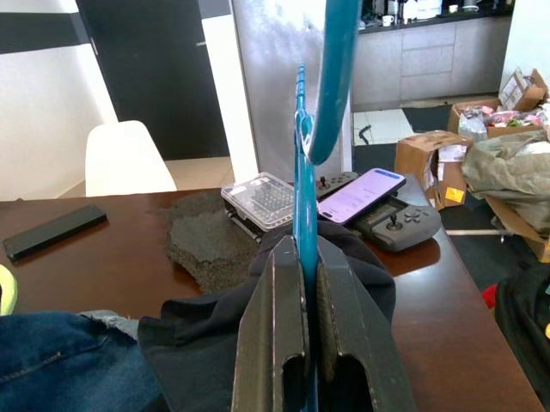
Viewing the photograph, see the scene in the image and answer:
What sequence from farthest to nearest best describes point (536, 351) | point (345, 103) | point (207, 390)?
1. point (536, 351)
2. point (207, 390)
3. point (345, 103)

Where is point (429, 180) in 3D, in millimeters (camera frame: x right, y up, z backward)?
(777, 103, -1720)

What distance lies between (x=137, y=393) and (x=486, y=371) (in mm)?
307

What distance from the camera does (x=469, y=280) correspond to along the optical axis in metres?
0.412

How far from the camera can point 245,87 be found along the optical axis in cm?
170.2

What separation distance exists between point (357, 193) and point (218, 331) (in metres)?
0.316

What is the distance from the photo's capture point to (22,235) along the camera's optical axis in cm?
64.6

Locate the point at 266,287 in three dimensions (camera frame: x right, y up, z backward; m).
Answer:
(-0.002, -0.020, -0.081)

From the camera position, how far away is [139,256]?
0.550 metres

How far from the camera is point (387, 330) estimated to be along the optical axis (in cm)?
7.0

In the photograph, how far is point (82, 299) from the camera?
468 mm

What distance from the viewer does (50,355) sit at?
12.04 inches

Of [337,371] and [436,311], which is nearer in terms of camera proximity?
[337,371]

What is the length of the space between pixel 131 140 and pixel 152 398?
3.564ft

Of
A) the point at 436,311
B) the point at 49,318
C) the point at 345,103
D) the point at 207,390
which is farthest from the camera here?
the point at 436,311

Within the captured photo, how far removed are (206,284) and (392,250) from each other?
0.816 feet

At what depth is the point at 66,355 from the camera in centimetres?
31.8

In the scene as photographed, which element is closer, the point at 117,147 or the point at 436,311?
the point at 436,311

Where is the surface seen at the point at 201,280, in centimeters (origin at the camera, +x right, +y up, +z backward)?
(-9.5, -10.4, -45.6)

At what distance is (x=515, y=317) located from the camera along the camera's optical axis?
50.0cm

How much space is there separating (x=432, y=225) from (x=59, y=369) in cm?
45.2

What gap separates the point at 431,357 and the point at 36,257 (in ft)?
2.011
